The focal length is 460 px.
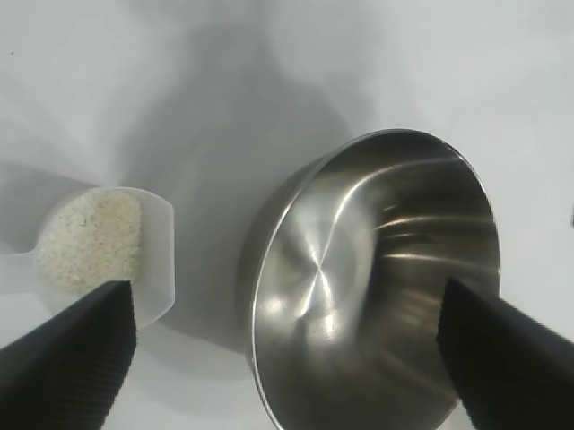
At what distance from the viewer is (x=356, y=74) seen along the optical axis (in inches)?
16.04

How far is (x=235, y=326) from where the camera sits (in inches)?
14.29

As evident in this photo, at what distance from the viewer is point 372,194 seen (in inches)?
14.90

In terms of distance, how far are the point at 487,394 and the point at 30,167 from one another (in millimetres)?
278

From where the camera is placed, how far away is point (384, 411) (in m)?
0.34

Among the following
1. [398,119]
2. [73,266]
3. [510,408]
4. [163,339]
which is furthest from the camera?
[398,119]

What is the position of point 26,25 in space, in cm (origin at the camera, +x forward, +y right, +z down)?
(27.4, -15.6, -10.4)

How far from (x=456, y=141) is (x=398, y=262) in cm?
16.3

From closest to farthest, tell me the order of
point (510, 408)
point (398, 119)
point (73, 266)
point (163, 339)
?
point (510, 408)
point (73, 266)
point (163, 339)
point (398, 119)

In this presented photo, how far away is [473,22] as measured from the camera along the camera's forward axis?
1.585ft

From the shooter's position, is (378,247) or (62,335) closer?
(62,335)

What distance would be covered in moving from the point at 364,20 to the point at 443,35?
100 mm

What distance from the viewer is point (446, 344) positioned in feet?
0.39

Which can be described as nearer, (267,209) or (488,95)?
(267,209)

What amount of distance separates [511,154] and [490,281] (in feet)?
0.76

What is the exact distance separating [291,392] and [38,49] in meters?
0.28

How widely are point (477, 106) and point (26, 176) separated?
42.0 centimetres

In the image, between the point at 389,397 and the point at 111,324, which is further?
the point at 389,397

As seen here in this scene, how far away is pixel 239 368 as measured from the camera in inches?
14.51

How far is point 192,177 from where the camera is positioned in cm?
33.6

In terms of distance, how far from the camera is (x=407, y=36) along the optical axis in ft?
1.43

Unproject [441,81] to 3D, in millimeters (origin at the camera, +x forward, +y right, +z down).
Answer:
(462, 148, -121)

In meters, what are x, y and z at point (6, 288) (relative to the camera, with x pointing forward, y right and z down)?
(0.278, -0.170, 0.051)
